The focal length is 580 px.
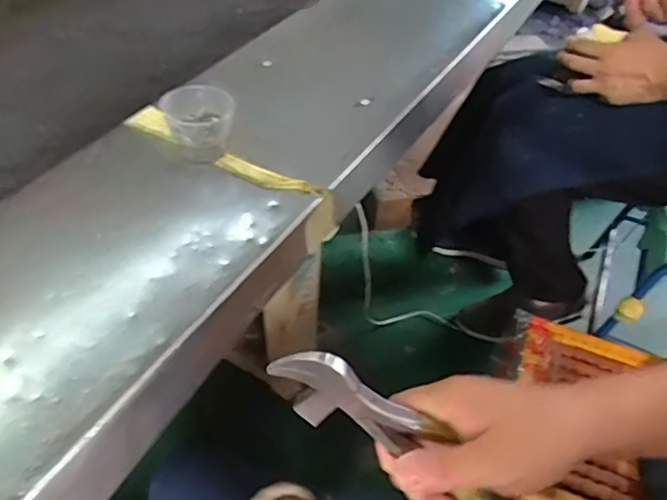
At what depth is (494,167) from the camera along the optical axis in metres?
0.879

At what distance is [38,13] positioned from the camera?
0.781m

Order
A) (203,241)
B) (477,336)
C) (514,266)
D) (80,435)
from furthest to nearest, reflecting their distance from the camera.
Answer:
(477,336), (514,266), (203,241), (80,435)

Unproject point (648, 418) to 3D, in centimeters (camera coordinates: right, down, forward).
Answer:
(17.8, 9.5, 32.6)

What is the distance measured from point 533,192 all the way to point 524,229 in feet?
0.362

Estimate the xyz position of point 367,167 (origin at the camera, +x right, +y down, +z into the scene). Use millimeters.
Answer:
(80, -198, 1378)

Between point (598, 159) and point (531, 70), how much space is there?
18.7cm

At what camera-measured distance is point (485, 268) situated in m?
1.290

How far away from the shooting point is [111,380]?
1.272 ft

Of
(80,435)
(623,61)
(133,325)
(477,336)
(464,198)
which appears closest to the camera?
(80,435)

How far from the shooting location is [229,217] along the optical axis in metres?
0.491

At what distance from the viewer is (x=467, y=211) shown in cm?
100.0

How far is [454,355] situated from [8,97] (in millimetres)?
922

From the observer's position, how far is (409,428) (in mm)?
349

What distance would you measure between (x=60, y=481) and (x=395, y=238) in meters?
1.101

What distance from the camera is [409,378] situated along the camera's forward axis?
1.205 meters

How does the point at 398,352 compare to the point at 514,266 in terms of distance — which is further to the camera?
the point at 398,352

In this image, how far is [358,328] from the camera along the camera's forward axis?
1.203 metres

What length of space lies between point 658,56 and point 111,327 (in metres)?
0.723

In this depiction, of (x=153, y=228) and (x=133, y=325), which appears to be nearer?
(x=133, y=325)

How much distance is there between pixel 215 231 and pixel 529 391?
0.901 ft

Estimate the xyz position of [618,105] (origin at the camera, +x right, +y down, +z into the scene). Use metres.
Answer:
(0.398, -0.203, 0.803)
